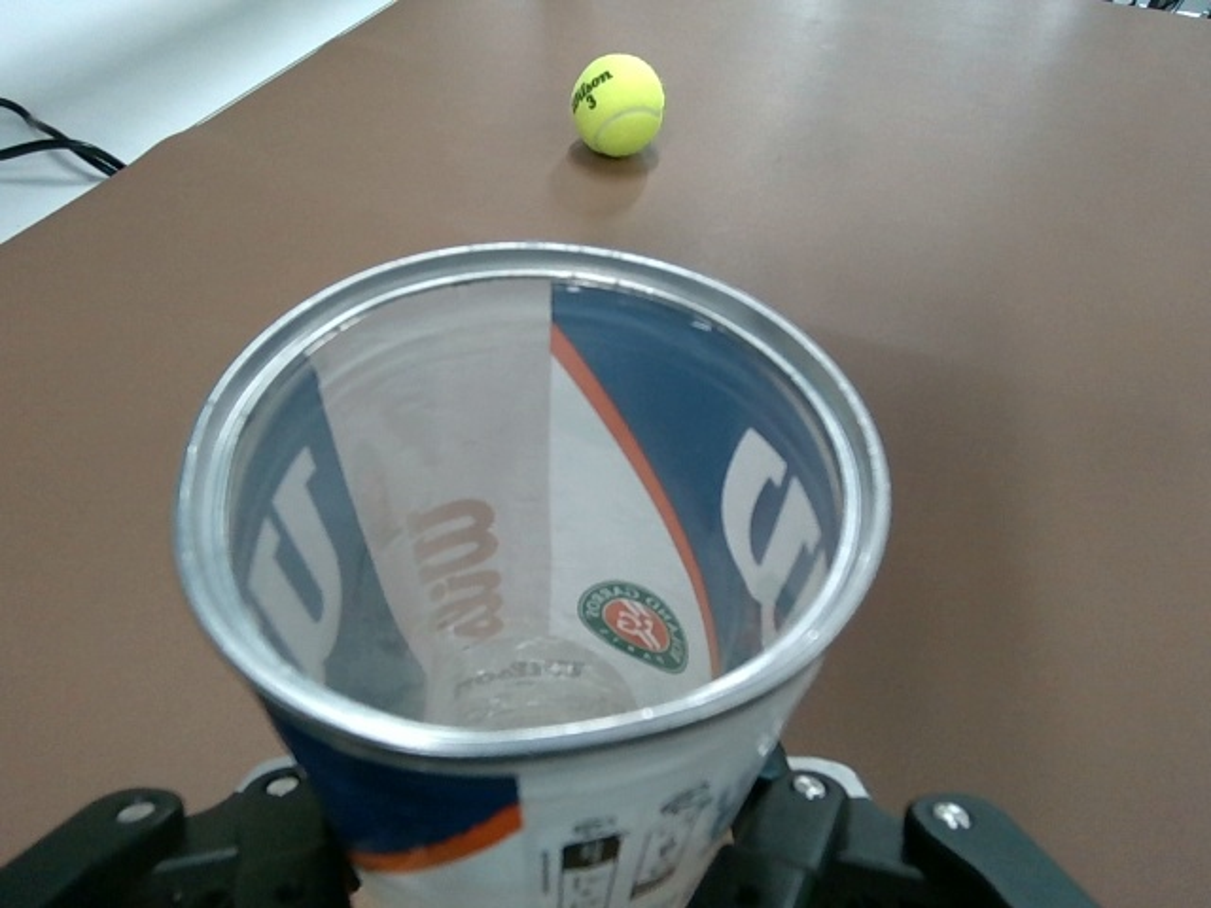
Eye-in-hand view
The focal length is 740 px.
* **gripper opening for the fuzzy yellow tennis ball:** 0.064 metres
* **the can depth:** 0.143 metres
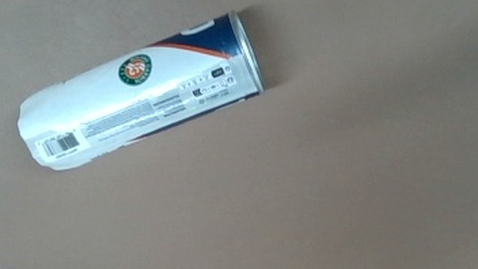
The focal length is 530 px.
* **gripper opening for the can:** 0.067 metres
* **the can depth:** 0.425 metres
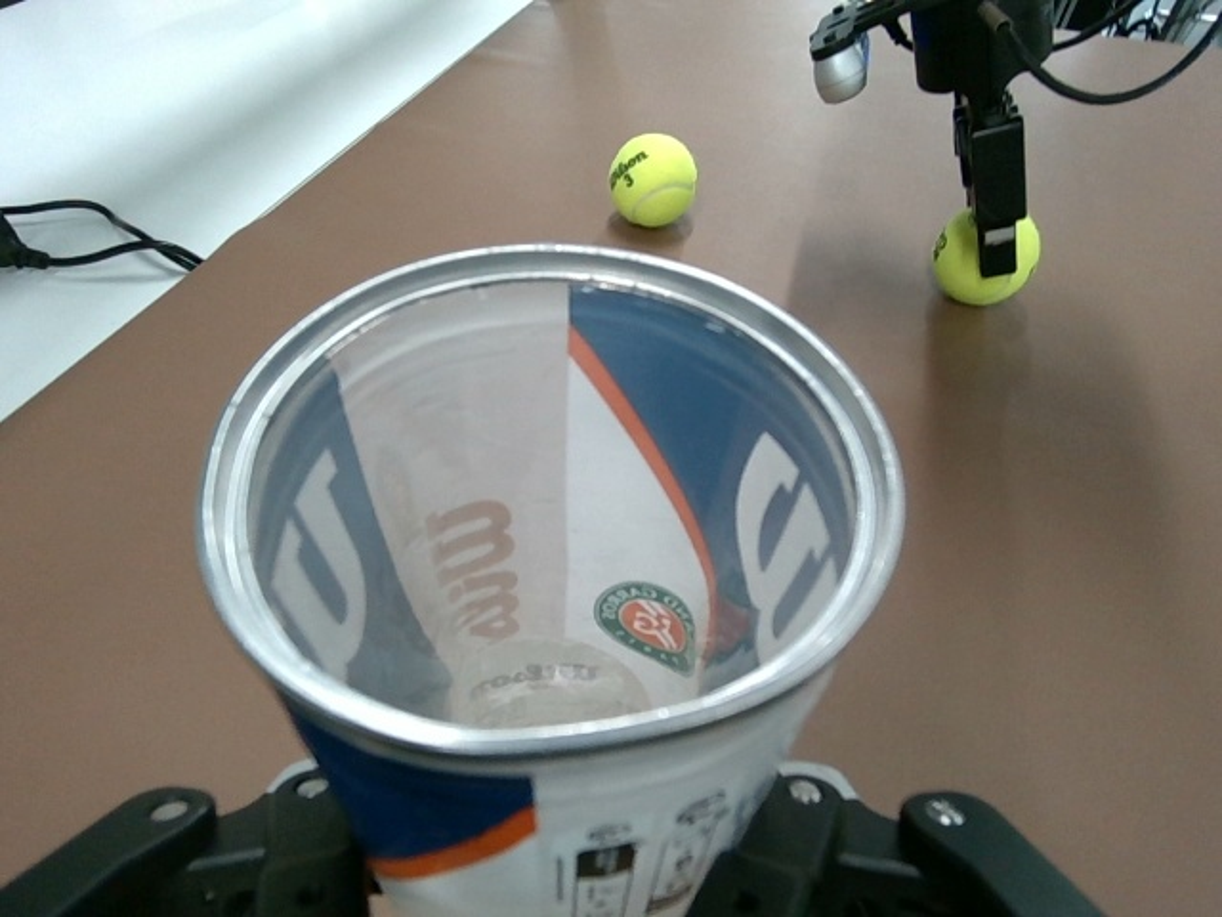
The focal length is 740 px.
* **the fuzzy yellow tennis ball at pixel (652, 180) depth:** 0.541 metres
